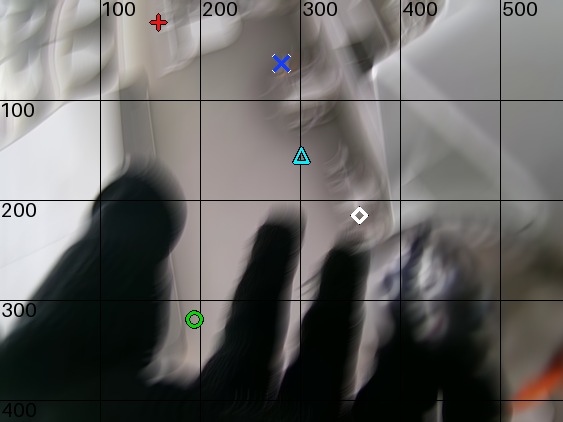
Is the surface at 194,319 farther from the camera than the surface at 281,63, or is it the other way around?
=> The surface at 281,63 is the more distant one.
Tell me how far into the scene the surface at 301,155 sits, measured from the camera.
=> The surface at 301,155 sits about 514 mm away.
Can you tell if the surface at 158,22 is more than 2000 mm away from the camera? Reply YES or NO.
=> NO.
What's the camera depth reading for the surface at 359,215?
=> Roughly 467 mm from the viewpoint.
